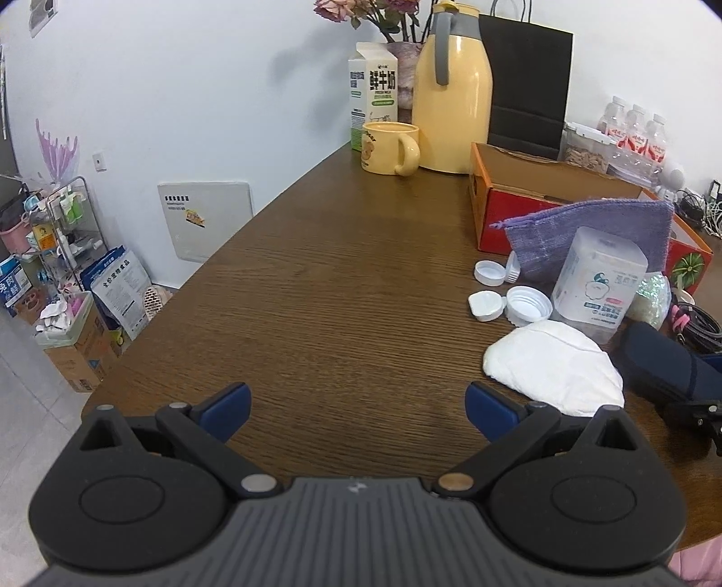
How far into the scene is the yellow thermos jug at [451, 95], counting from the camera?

It's 454 mm away.

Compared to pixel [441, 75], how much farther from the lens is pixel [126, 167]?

Estimated 611 mm.

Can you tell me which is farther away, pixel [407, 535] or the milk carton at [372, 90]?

Farther: the milk carton at [372, 90]

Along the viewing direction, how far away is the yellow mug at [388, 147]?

Approximately 492 mm.

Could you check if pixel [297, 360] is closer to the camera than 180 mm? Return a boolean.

False

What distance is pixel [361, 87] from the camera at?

Around 552 mm.

